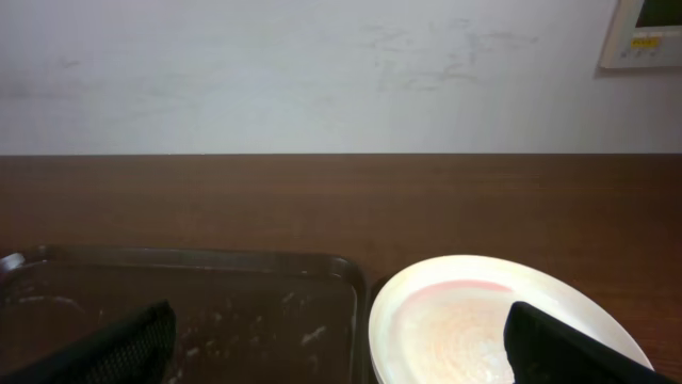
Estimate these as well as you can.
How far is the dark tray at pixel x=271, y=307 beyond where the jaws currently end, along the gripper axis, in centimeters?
17.1 cm
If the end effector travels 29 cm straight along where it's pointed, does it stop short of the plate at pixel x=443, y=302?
no
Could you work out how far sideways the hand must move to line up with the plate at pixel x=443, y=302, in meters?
0.093 m to the right
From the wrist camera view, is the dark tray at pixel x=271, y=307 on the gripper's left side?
yes
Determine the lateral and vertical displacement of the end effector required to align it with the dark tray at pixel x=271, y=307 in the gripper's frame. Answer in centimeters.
6.2 cm to the left, 15.7 cm down
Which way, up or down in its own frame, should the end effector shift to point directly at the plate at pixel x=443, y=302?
down
